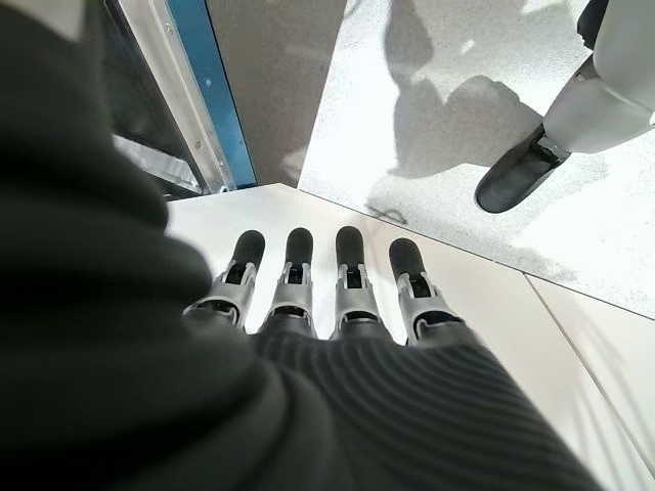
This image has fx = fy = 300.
Depth estimate for the spot at pixel (236, 57), please. Reply in plain English. -> The camera sees the spot at pixel (236, 57) at a depth of 0.587 m.
Depth estimate for the spot at pixel (581, 44), please. Reply in plain English. -> The camera sees the spot at pixel (581, 44) at a depth of 0.377 m.
Depth estimate for the spot at pixel (144, 76), please. Reply in plain English. -> The camera sees the spot at pixel (144, 76) at a depth of 0.290 m.
Depth estimate for the spot at pixel (384, 71), please. Reply in plain English. -> The camera sees the spot at pixel (384, 71) at a depth of 0.485 m.
Depth estimate for the spot at pixel (482, 228), please. Reply in plain English. -> The camera sees the spot at pixel (482, 228) at a depth of 0.493 m.
Depth estimate for the spot at pixel (173, 80), please. Reply in plain English. -> The camera sees the spot at pixel (173, 80) at a depth of 0.293 m.
quick q: the spot at pixel (543, 203) under 0.7 m from the cam? Reply YES or NO. -> YES.
